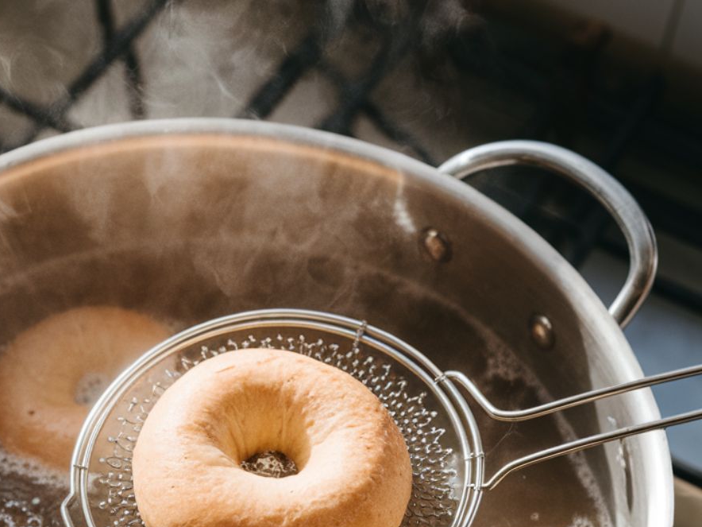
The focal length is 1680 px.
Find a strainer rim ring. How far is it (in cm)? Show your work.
Pixel: (313, 323)
Edges: (73, 451), (482, 451)
Apparent size = 482 - 73 = 409 px
Physical size ≈ 15.9 cm
Depth = focal length × physical size / apparent size = 1680 × 15.9 / 409 = 65.3 cm
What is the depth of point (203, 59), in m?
0.78
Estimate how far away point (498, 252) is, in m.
0.68
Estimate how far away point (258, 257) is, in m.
0.75
